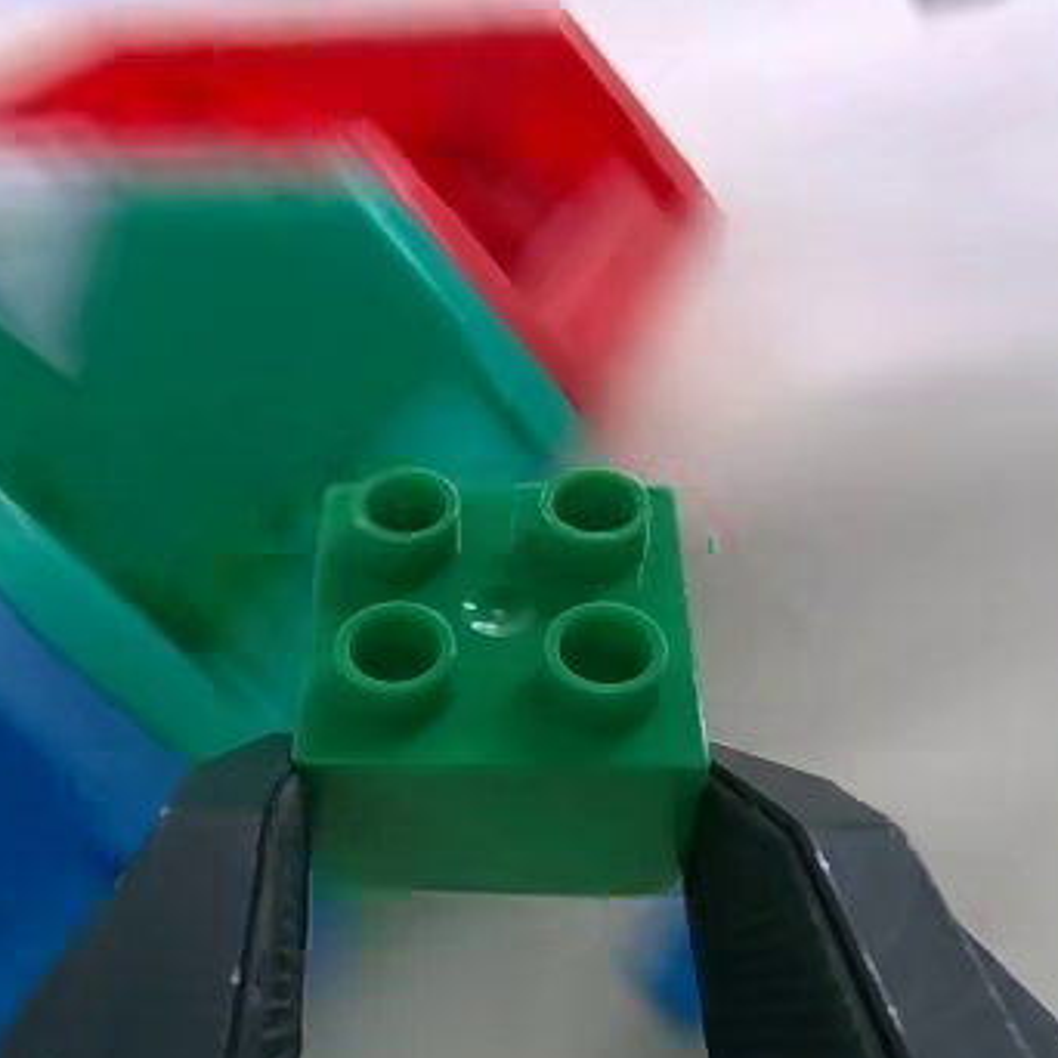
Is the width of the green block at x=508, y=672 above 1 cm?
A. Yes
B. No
A

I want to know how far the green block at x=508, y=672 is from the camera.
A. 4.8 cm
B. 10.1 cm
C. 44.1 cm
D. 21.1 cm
B

